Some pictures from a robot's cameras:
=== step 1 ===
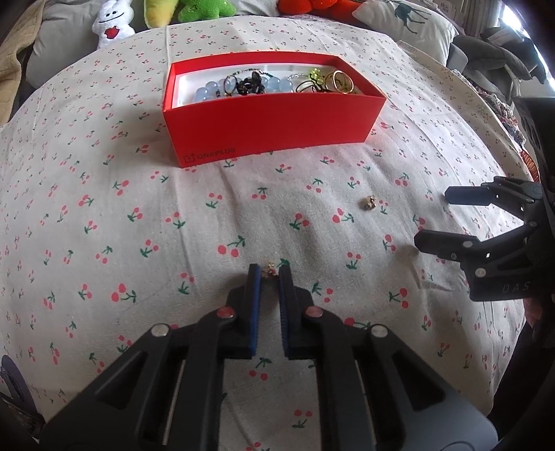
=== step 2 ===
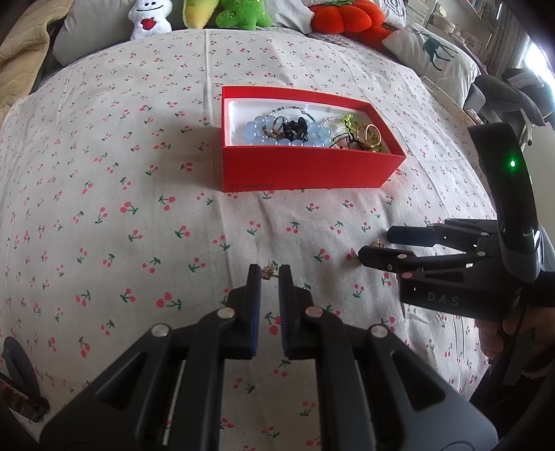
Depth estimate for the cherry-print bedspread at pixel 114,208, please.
15.2 cm
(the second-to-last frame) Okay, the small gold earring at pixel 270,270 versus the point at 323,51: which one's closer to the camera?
The small gold earring at pixel 270,270
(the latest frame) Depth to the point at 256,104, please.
19.6 cm
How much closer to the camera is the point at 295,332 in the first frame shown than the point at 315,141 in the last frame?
11.1 cm
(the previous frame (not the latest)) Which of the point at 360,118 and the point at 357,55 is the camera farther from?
The point at 357,55
